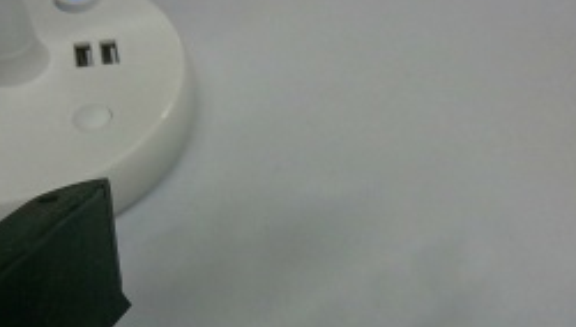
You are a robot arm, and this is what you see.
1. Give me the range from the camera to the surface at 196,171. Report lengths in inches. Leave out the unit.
7.5
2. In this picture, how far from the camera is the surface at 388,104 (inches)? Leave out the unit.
8.8
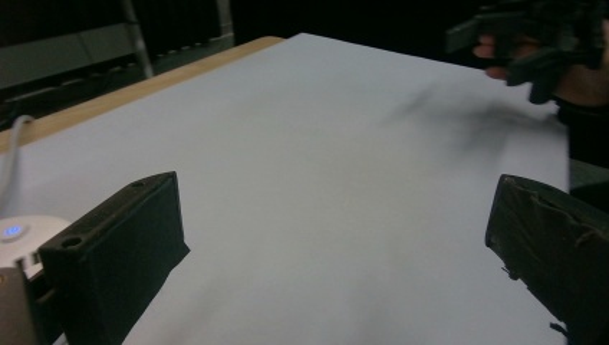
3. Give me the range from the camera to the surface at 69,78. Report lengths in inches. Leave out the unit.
58.9
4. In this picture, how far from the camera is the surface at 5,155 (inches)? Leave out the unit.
12.8
